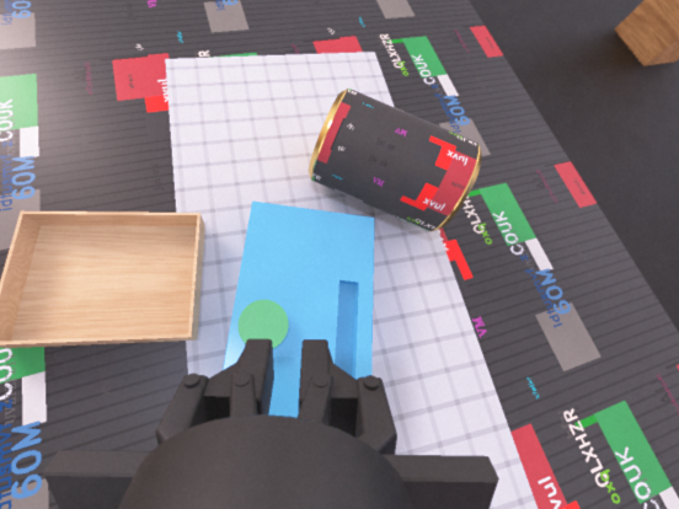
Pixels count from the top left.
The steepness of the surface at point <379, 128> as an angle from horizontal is 11°.
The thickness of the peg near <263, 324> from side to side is 31 mm.
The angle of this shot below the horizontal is 68°.
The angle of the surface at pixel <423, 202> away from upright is 25°.
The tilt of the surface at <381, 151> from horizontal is 33°.
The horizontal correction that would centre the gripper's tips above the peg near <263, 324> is 25 mm.
